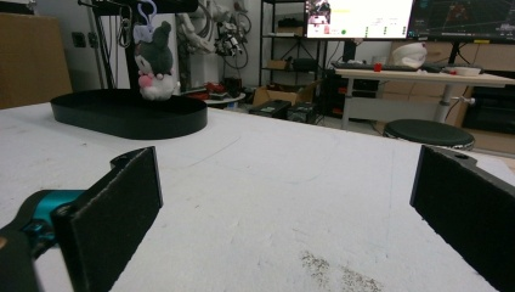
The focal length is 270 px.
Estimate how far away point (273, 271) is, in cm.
16.4
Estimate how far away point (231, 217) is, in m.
0.214
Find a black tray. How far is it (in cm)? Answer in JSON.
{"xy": [145, 123], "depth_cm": 35.9}
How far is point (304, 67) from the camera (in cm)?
298.9
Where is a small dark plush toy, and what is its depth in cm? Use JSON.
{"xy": [152, 52], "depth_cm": 41.8}
